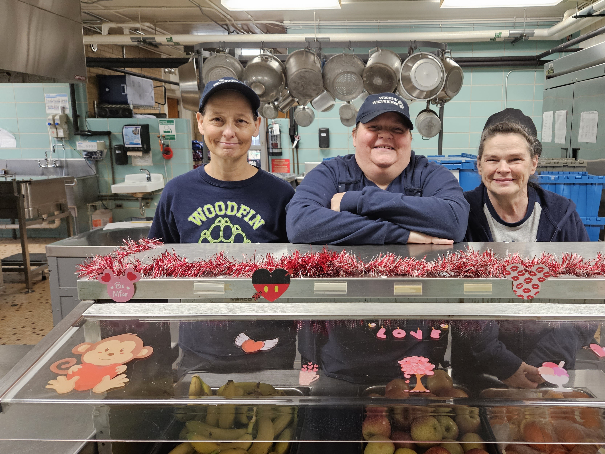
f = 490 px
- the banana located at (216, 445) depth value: 1.0 meters
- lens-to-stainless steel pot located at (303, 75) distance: 2.8 meters
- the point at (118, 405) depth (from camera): 0.9 meters
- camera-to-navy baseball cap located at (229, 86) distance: 1.5 meters
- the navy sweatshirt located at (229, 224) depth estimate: 1.6 meters
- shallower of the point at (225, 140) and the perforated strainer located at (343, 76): The point at (225, 140)
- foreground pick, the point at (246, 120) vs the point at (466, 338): The point at (466, 338)
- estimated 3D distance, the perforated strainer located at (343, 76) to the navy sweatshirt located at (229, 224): 1.5 meters
